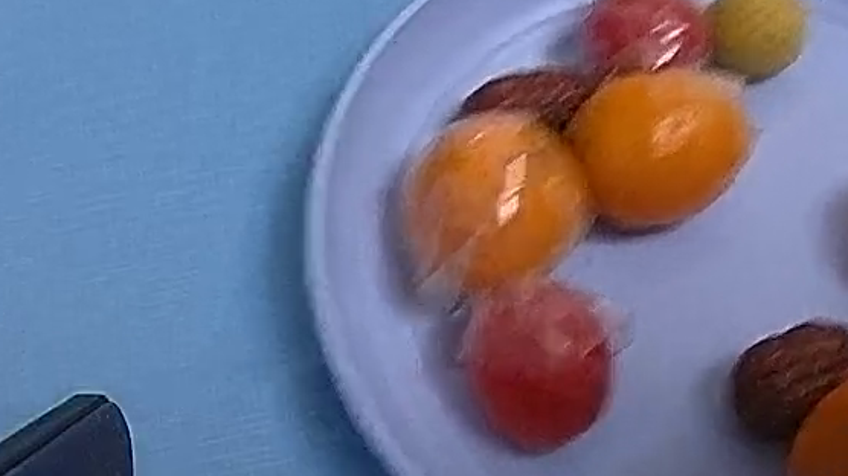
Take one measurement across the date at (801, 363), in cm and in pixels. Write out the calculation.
Physical size: about 3.0 cm
Opposite edges: (740, 423), (842, 325)
Size in pixels = sqrt((842 - 740)^2 + (423 - 325)^2) = 141 px
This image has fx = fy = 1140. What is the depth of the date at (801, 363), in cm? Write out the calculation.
Depth = focal length * physical size / size in pixels = 1140 * 3.0 / 141 = 24.3 cm
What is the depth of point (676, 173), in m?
0.254
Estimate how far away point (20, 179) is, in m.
0.272
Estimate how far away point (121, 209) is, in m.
0.269
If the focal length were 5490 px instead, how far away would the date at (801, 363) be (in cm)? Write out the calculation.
Depth = focal length * physical size / size in pixels = 5490 * 3.0 / 141 = 116.8 cm
